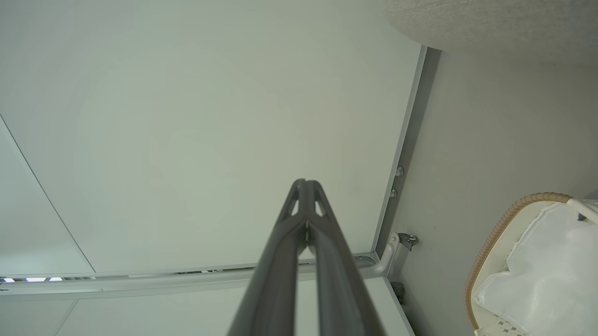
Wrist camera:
Please report the distance between the lens and pixel (379, 215).
A. 167.5 cm
B. 45.1 cm
C. 86.9 cm
C. 86.9 cm

Please report the distance between the lens and the basket @ (504, 224).
A. 75.8 cm
B. 32.7 cm
C. 115.4 cm
D. 49.8 cm
B. 32.7 cm

Please report the distance between the lens and pixel (405, 67).
A. 62.3 cm
B. 37.3 cm
C. 174.4 cm
D. 104.3 cm
A. 62.3 cm

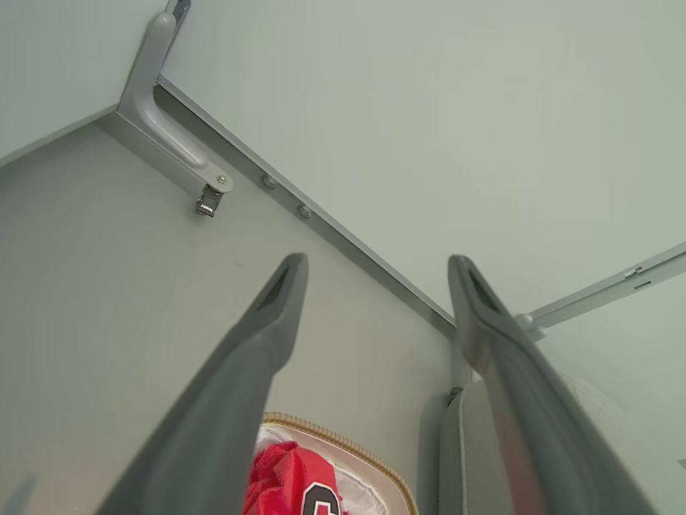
Please report the distance between the lens and the clothing @ (288, 472).
A. 33.4 cm
B. 16.7 cm
A. 33.4 cm

Please report the distance between the lens and pixel (418, 238).
A. 200.3 cm
B. 121.0 cm
C. 73.1 cm
D. 44.2 cm
C. 73.1 cm

Please report the distance between the lens and pixel (656, 369).
A. 47.4 cm
B. 26.6 cm
C. 84.6 cm
C. 84.6 cm

